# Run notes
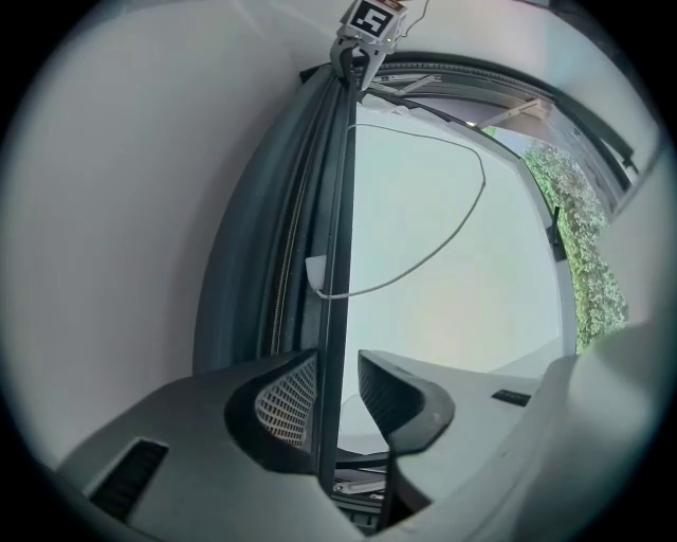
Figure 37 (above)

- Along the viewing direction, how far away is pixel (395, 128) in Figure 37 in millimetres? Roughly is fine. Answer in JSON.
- {"result_mm": 338}
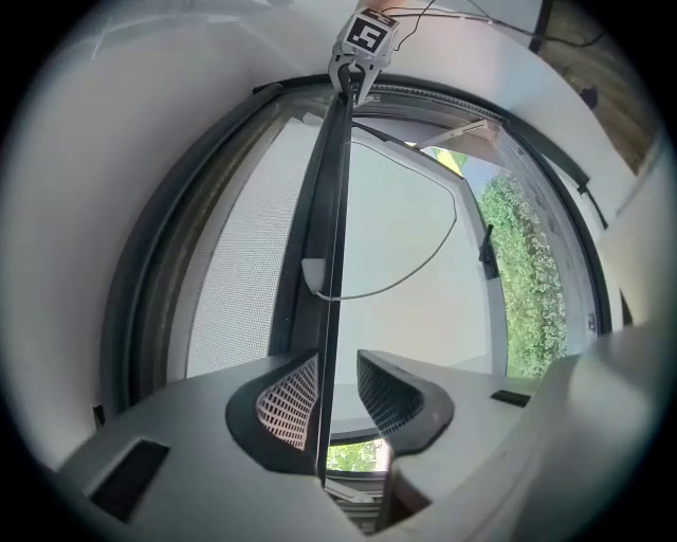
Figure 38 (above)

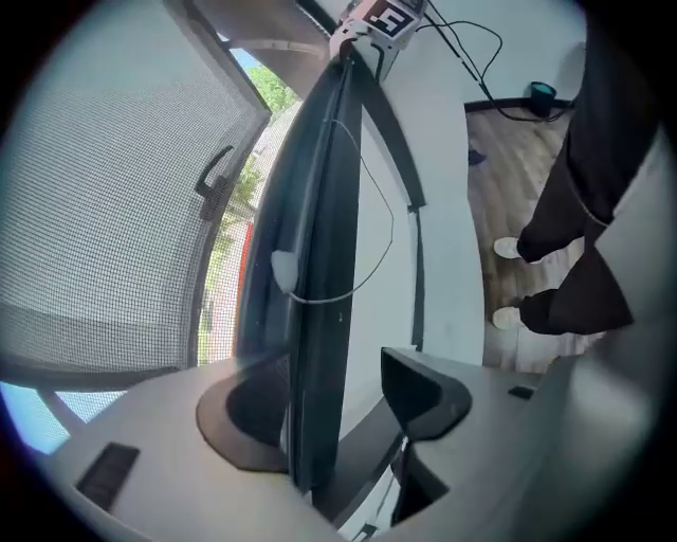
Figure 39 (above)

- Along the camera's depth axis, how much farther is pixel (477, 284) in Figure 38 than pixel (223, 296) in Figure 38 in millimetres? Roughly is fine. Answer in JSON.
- {"result_mm": 180}
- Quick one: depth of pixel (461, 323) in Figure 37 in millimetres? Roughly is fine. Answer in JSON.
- {"result_mm": 213}
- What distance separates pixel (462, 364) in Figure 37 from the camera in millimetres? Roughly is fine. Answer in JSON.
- {"result_mm": 194}
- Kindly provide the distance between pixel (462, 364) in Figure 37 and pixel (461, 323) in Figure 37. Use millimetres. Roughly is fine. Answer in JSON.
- {"result_mm": 67}
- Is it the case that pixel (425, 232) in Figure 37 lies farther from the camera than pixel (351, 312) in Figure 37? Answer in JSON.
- {"result": true}
